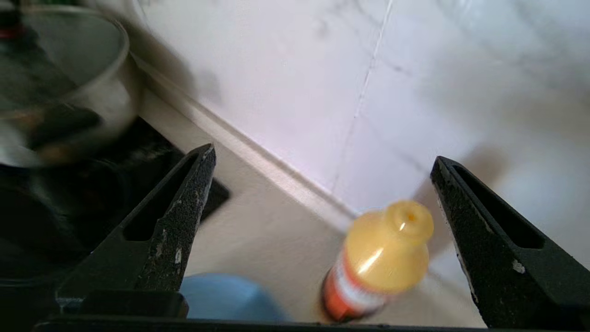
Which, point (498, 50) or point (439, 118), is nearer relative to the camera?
point (498, 50)

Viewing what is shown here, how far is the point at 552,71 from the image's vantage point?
17.0 centimetres

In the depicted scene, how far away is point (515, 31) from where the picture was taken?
0.169 meters

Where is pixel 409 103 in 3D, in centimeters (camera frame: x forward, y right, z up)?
(24.7, 9.4, 5.5)

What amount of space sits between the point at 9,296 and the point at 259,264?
0.282 m

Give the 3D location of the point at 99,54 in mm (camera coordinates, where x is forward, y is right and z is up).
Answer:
(480, -319, 187)

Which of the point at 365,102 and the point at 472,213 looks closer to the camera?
the point at 472,213

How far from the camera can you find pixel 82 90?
36.8cm

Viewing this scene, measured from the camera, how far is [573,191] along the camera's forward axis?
0.674 ft

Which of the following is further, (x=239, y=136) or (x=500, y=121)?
(x=239, y=136)

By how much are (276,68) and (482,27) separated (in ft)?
0.659

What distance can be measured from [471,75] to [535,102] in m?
0.041

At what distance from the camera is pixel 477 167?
243 mm

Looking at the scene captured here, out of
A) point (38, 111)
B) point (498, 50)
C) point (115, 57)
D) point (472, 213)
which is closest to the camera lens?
point (472, 213)

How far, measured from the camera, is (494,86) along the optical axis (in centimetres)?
19.5

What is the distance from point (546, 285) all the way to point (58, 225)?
0.486 meters

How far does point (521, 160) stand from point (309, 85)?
0.641 feet

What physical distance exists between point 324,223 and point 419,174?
0.566ft

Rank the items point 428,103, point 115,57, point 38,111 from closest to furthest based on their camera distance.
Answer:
point 428,103, point 38,111, point 115,57

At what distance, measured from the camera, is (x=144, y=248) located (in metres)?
0.072

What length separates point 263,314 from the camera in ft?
1.059

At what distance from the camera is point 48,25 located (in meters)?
0.477

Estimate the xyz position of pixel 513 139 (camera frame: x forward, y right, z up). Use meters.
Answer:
(0.210, 0.154, 0.021)
